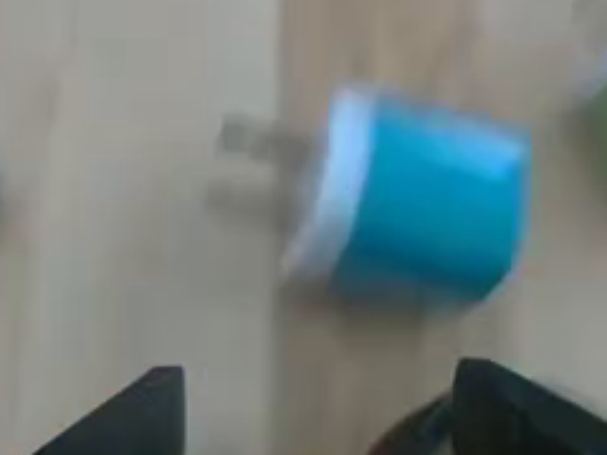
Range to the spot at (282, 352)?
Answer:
149 mm
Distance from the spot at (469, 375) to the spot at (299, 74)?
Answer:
90 mm
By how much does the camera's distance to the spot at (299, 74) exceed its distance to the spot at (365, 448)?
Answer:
29 mm
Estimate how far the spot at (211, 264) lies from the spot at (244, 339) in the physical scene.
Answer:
16 mm
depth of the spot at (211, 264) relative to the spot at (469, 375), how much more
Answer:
49 mm
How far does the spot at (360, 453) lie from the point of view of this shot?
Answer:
144 mm
